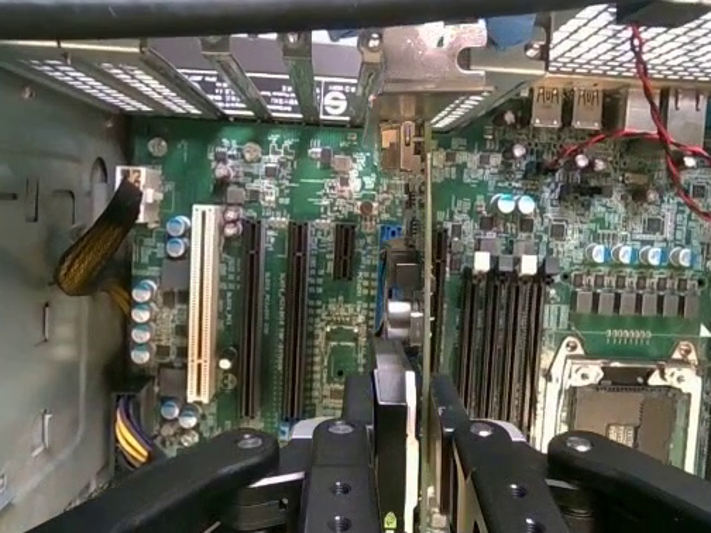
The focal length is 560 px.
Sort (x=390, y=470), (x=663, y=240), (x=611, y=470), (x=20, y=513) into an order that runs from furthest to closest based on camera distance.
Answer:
(x=663, y=240)
(x=20, y=513)
(x=390, y=470)
(x=611, y=470)

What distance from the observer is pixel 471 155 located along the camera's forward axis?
260mm

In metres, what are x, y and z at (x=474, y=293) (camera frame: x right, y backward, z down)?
(0.056, -0.262, 0.013)

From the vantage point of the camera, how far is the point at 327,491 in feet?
0.289

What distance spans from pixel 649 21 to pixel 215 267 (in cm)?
19.1

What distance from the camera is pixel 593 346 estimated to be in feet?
0.887

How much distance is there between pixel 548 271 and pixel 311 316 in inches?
4.33

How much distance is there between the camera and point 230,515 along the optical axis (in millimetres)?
98

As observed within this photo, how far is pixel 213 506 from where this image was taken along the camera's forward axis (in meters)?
0.095

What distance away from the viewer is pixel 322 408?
0.268 metres

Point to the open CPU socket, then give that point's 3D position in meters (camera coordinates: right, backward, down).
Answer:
[625,411], at (0.133, -0.273, 0.071)

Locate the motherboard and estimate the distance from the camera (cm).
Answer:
(329, 199), 26.0 cm

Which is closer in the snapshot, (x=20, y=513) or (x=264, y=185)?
(x=20, y=513)

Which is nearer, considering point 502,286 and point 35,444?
point 35,444

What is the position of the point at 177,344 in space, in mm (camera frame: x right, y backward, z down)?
(-84, -261, 37)

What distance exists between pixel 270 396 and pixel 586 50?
0.197 meters

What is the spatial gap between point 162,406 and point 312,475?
186mm

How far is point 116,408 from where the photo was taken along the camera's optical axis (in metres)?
0.237

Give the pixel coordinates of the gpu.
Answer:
(398,313)

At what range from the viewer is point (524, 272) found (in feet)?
0.811
